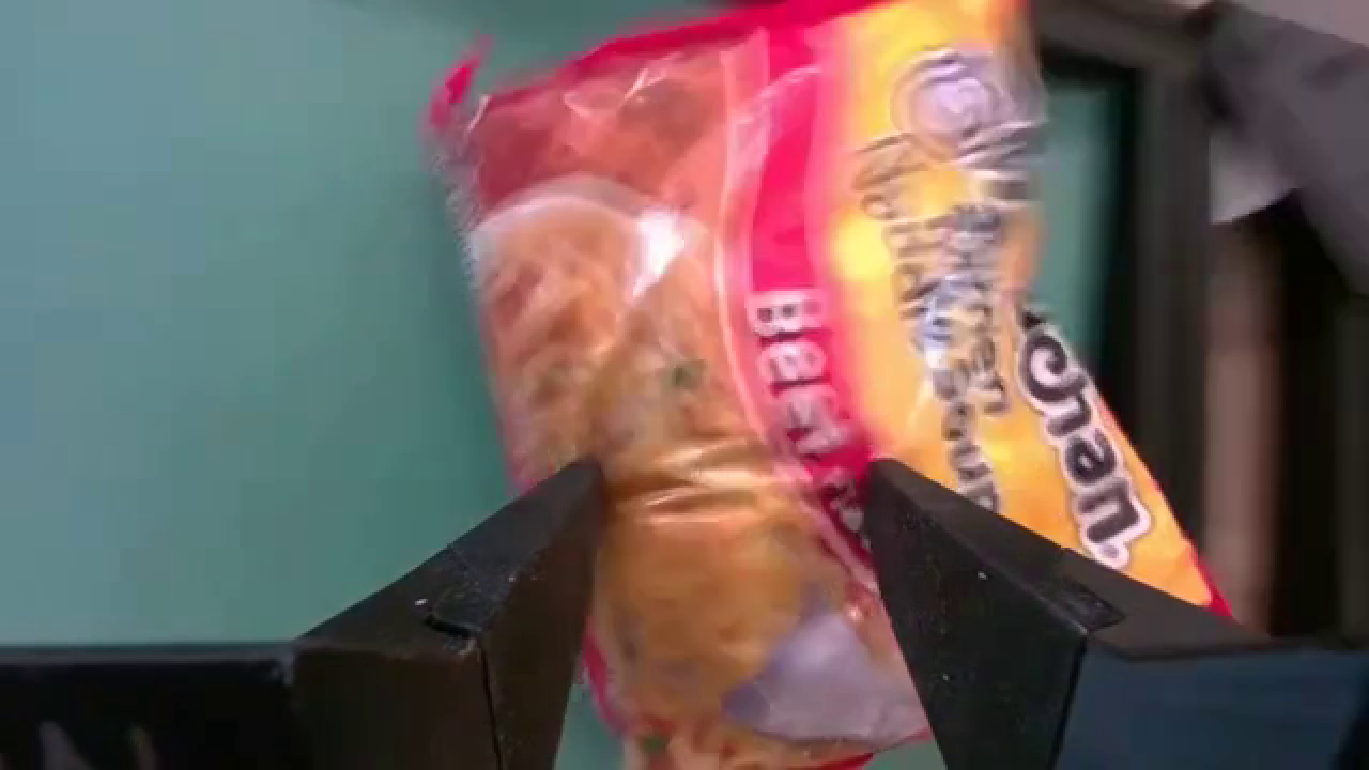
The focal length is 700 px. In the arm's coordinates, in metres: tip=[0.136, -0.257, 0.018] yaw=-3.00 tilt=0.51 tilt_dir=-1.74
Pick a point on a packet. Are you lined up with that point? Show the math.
Packet: pixel (728, 386)
Where the gripper would land: (753, 507)
Error right in the picture ≈ -0.006 m
Error up in the picture ≈ 0.018 m
Picture right, in the arm's axes = (cos(yaw), sin(yaw)) = (cos(-3.00), sin(-3.00)) = (-0.990, -0.141)
Picture up, in the arm's axes = (-sin(yaw), cos(yaw)) = (0.141, -0.990)
Move = error right × picture right + error up × picture up = -0.006 × (-0.990, -0.141) + 0.018 × (0.141, -0.990) = (0.008, -0.017) m
Target = tip + move = (0.136, -0.257) + (0.008, -0.017) = (0.144, -0.274) m
Distance to move = √(0.008² + (-0.017)²) = 0.019 m
Lined up (within 0.02 m)? 0.019 < 0.02, so yes
